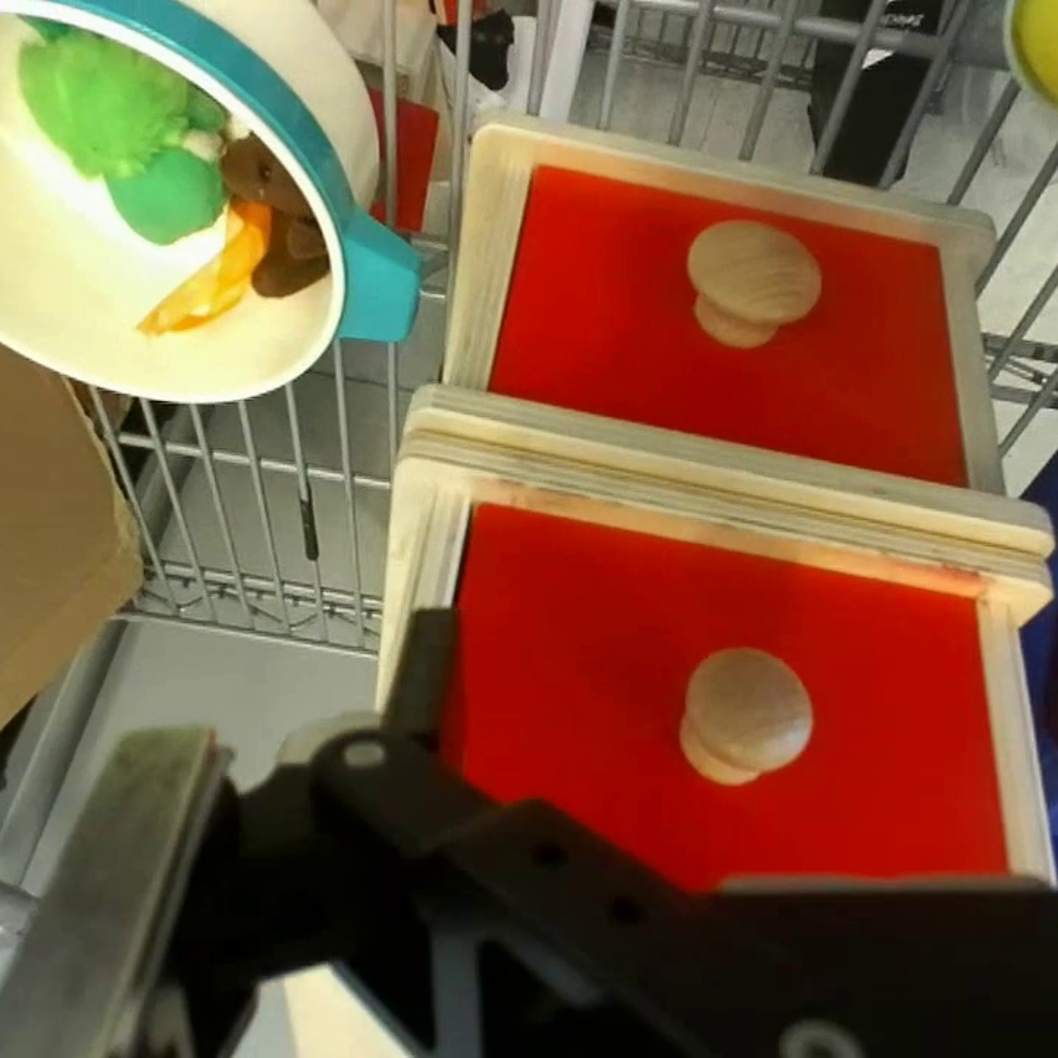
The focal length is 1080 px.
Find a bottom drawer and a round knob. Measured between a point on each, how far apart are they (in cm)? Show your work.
Bottom drawer: pixel (714, 385), depth ≈ 25.4 cm
Round knob: pixel (748, 710), depth ≈ 19.5 cm
Difference in the image plane ≈ 6.7 cm
Depth difference = 25.4 - 19.5 = 5.9 cm
Straight-line distance = √(difference in the image plane² + depth difference²) = √(6.7² + 5.9²) = 8.9 cm
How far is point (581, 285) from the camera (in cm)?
26.6
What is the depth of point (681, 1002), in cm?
7.3
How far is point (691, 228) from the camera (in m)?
0.285
